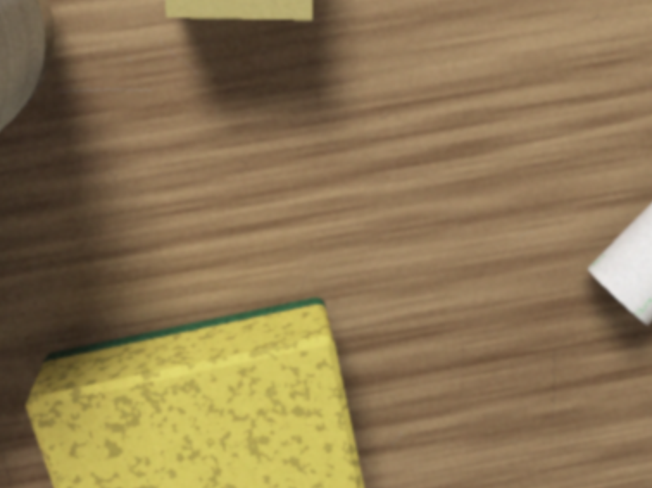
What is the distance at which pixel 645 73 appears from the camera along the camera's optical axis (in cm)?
30.8

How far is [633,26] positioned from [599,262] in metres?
0.072

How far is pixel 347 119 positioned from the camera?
12.00 inches

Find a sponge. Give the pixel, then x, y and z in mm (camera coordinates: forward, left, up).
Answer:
(197, 430), at (294, 37, -54)

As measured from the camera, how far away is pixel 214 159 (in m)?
0.305

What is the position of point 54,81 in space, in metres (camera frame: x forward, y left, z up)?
(0.294, 0.077, 0.046)

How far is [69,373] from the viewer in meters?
0.300

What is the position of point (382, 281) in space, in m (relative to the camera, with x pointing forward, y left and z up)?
(0.322, -0.018, -0.012)

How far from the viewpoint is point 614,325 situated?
13.13 inches

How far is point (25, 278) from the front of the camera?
0.311m

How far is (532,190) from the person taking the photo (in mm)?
316

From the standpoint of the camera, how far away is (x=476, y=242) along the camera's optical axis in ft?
1.051
